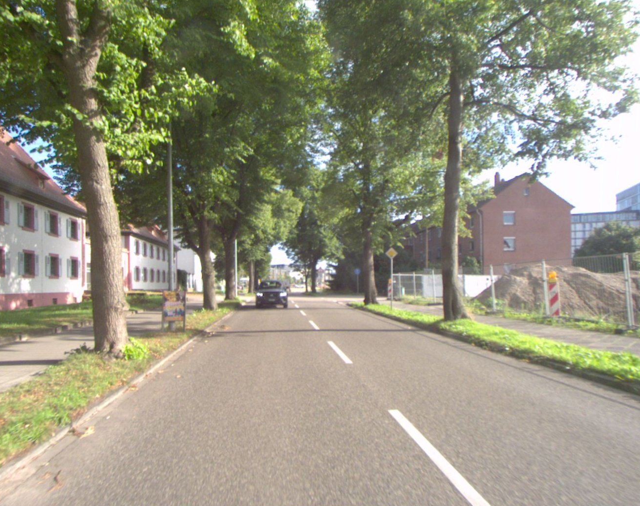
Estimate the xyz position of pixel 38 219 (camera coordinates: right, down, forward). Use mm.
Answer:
(-18244, -2140, 27071)

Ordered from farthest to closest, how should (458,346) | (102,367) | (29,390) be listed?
(458,346) → (102,367) → (29,390)

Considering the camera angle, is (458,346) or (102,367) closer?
(102,367)

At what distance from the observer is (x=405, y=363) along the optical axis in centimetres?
890

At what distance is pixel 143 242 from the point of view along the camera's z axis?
164 feet

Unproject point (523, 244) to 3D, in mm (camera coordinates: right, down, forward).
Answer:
(20924, -628, 50104)

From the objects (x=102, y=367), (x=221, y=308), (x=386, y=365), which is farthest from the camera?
(x=221, y=308)

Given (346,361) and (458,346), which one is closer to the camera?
(346,361)

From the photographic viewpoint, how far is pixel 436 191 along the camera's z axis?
26.2m

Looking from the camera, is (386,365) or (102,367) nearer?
(102,367)

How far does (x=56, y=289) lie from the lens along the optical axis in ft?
95.1

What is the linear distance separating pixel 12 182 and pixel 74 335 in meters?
16.6

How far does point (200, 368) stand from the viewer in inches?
324

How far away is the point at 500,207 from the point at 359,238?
3066 centimetres

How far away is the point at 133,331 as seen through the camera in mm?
13273

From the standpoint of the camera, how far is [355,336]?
42.3 feet

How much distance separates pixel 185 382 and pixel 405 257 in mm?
49727

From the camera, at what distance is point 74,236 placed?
3278cm

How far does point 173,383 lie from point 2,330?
791cm

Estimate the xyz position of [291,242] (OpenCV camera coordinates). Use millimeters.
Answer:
(-4917, -1518, 69638)

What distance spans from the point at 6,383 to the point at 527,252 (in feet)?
168

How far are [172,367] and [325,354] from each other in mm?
3328

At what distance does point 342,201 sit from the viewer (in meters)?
28.1
